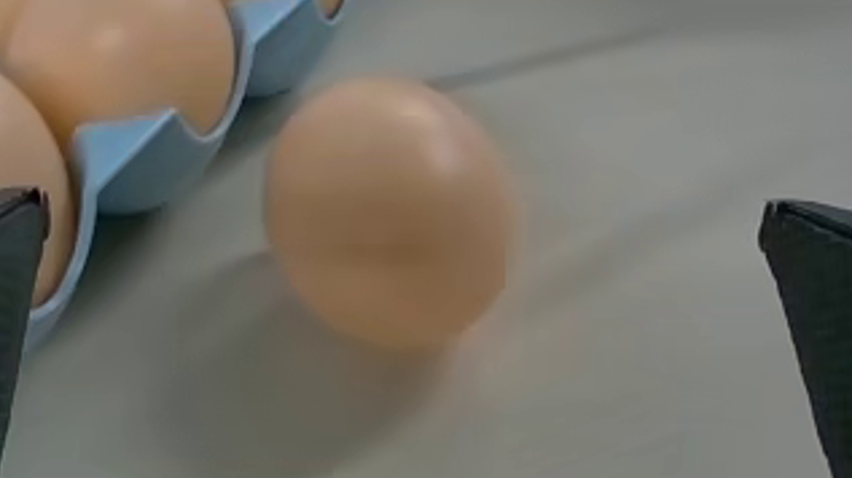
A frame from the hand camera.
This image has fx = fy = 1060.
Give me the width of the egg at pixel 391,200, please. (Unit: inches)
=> 1.8 inches
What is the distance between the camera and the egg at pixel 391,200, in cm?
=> 16.7 centimetres
